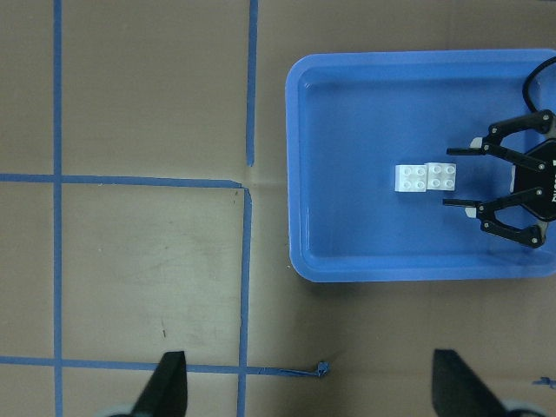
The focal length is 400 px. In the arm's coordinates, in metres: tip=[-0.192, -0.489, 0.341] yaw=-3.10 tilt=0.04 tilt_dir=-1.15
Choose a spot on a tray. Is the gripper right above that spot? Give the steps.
Tray: at (366, 113)
Where the gripper would land: (295, 240)
Gap right in the image: about 0.088 m
Gap up in the image: about 0.151 m
Image right, in the arm's axes = (cos(yaw), sin(yaw)) = (cos(-3.10), sin(-3.10)) = (-0.999, -0.042)
Image up, in the arm's axes = (-sin(yaw), cos(yaw)) = (0.042, -0.999)
Move = gap right * image right + gap up * image up = 0.088 * (-0.999, -0.042) + 0.151 * (0.042, -0.999) = (-0.082, -0.155) m
New position = tip + move = (-0.192, -0.489) + (-0.082, -0.155) = (-0.274, -0.644) m
Length of the move = sqrt((-0.082)^2 + (-0.155)^2) = 0.175 m
Lined up (within 0.02 m)? 0.175 >= 0.02, so no
